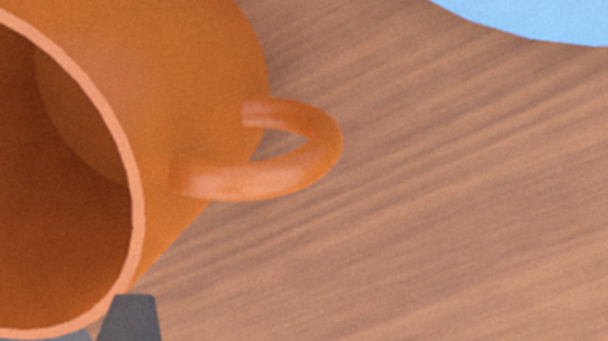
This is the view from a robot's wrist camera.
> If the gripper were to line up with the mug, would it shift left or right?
Left.
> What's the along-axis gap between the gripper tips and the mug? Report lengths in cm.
About 13 cm.
